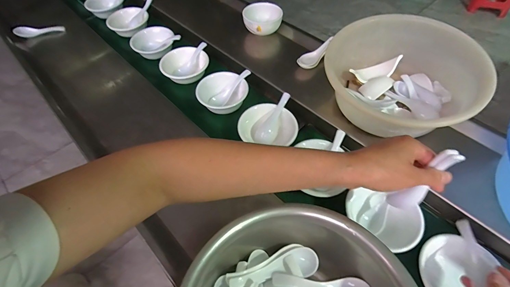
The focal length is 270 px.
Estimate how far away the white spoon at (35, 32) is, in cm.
80.4
